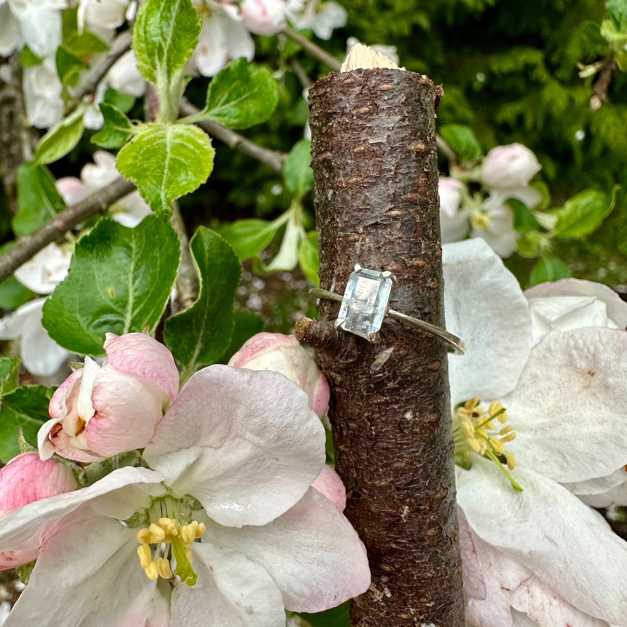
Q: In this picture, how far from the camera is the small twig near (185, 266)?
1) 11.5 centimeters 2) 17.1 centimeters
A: 2) 17.1 centimeters
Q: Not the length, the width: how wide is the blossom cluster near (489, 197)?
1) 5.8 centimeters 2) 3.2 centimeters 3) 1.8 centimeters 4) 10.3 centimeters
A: 2) 3.2 centimeters
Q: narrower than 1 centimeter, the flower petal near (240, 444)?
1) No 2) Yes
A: 1) No
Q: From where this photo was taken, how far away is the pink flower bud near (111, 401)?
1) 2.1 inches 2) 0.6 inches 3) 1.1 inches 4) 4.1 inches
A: 4) 4.1 inches
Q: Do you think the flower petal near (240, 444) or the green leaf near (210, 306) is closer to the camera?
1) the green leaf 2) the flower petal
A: 2) the flower petal
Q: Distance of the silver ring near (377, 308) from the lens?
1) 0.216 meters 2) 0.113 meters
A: 2) 0.113 meters
